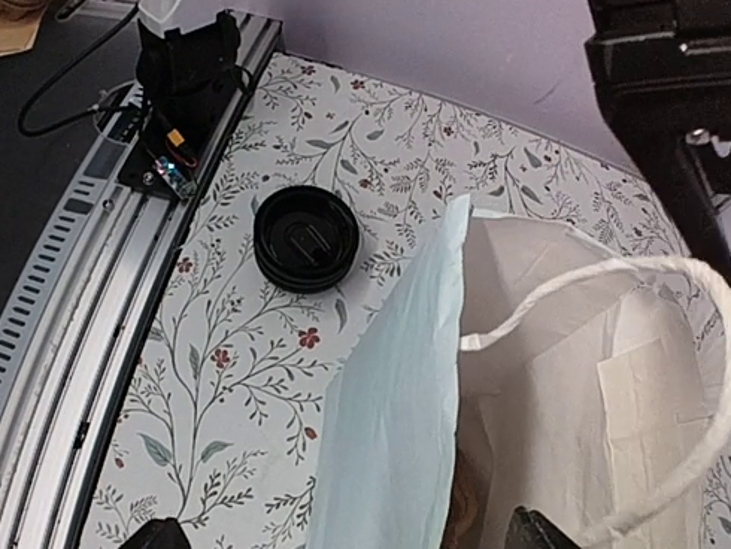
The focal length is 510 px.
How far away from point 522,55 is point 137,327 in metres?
0.557

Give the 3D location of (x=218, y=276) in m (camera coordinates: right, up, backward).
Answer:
(-0.130, -0.002, -0.437)

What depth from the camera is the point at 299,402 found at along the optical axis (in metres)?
0.404

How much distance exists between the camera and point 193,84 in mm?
404

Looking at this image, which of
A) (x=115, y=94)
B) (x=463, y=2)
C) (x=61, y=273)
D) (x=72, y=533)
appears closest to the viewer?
(x=72, y=533)

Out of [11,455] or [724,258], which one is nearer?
[724,258]

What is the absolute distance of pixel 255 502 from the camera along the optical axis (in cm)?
35.9

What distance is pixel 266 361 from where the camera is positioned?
0.413 m

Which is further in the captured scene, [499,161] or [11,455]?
[499,161]

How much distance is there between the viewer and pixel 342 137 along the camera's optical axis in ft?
1.790

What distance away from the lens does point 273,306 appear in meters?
0.437

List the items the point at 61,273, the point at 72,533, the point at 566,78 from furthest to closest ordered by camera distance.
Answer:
the point at 566,78 > the point at 61,273 > the point at 72,533

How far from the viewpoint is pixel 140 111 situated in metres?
0.499

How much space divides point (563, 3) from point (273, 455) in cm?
58.2

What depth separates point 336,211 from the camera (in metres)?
0.443

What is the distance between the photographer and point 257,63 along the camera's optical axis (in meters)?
0.575

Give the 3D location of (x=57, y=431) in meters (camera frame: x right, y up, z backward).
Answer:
(-0.244, -0.125, -0.340)

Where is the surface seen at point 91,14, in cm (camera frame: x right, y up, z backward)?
(-36.7, 35.8, -55.9)

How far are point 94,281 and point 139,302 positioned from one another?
48mm

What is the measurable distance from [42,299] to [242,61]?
0.364 m

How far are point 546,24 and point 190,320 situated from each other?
53.3 cm

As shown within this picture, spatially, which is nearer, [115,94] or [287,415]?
[287,415]

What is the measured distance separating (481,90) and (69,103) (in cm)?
53.0
